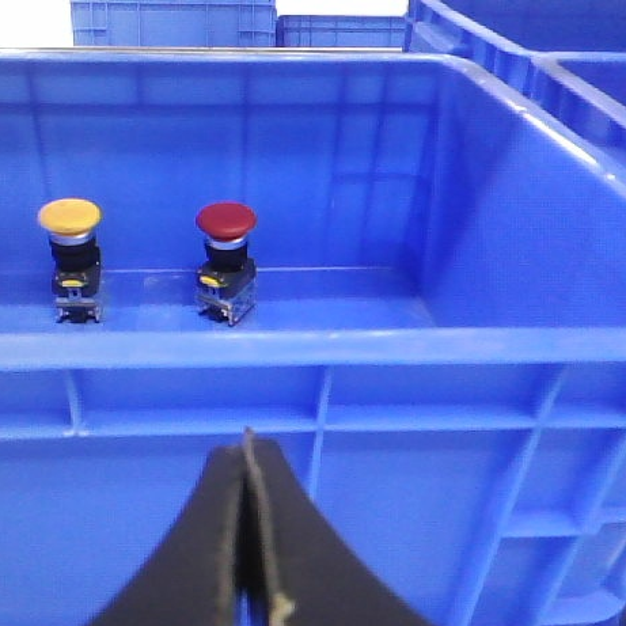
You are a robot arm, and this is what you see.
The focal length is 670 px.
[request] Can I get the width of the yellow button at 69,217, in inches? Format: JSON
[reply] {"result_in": 1.5}
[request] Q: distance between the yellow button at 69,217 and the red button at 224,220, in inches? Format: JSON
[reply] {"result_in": 3.8}
